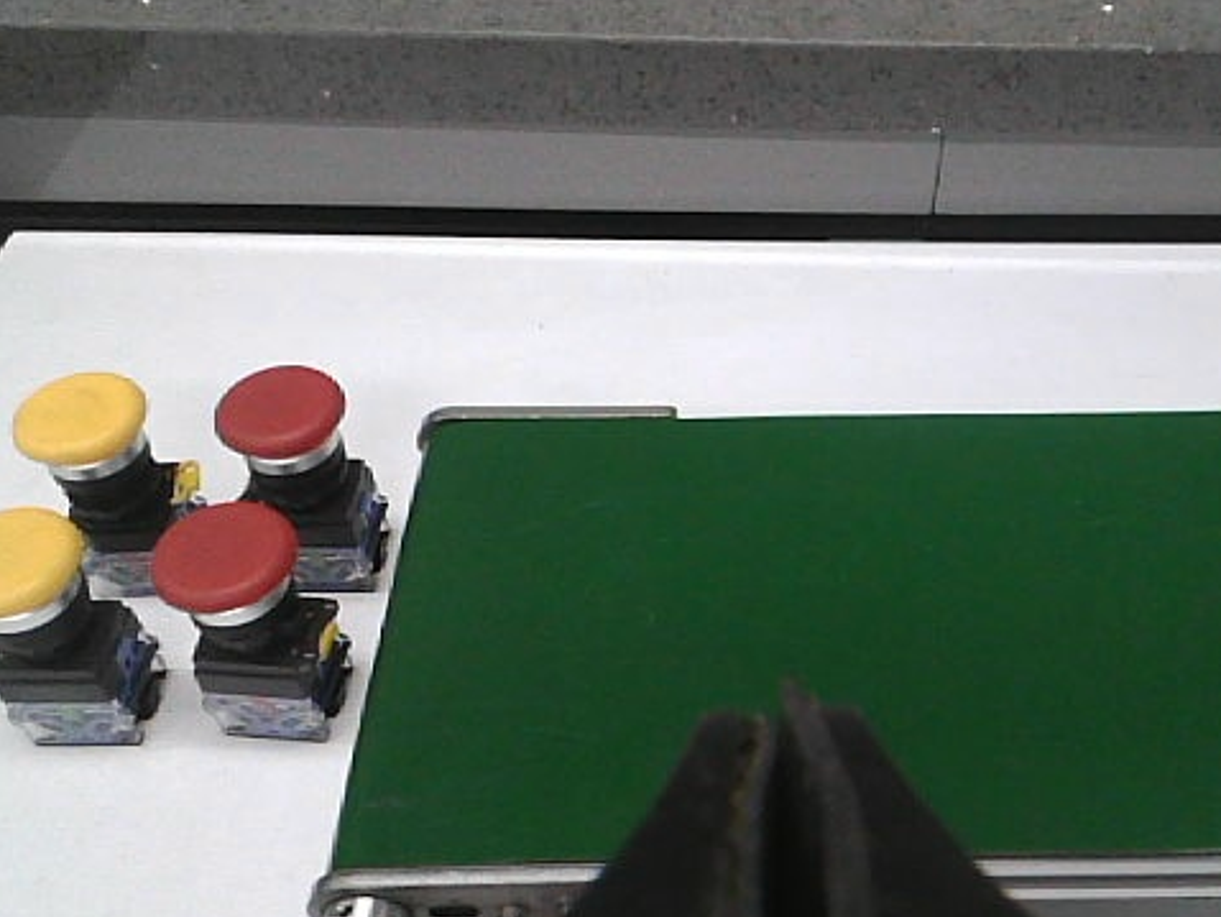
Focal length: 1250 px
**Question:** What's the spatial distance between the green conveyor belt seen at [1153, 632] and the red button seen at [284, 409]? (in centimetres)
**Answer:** Looks like 26.1 cm.

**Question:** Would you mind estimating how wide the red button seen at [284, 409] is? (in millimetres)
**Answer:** Roughly 37 mm.

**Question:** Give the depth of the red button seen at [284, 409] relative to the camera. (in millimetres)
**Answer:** Maybe 381 mm.

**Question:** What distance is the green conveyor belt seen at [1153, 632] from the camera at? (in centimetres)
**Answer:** Estimated at 33.7 cm.

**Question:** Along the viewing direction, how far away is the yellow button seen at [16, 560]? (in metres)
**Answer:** It's about 0.339 m away.

